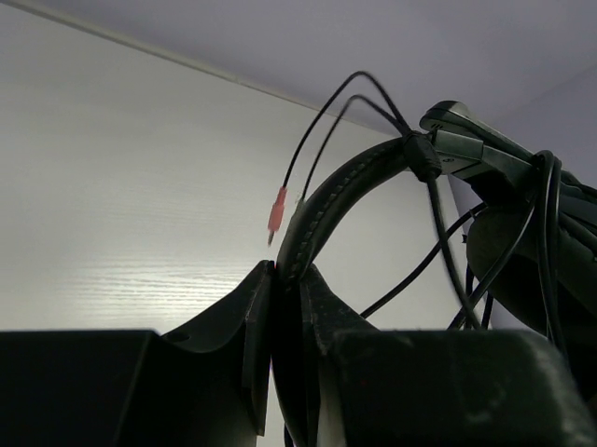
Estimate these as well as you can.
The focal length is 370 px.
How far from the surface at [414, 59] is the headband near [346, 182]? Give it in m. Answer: About 0.565 m.
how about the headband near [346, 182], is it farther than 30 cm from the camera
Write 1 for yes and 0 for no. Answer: 0
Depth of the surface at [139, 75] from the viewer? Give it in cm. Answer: That's 47.7 cm.
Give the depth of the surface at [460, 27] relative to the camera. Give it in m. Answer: Somewhere near 0.552 m.
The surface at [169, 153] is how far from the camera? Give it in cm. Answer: Around 46.1 cm.
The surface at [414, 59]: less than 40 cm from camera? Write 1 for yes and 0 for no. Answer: 0
